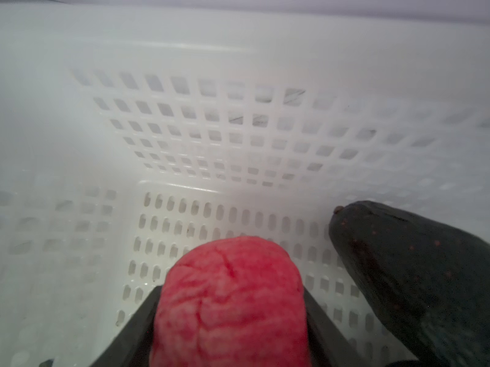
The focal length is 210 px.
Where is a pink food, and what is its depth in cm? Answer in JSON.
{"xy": [231, 316], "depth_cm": 6.1}
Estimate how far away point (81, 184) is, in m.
0.121
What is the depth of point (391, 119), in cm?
7.3
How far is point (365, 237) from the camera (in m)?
0.100
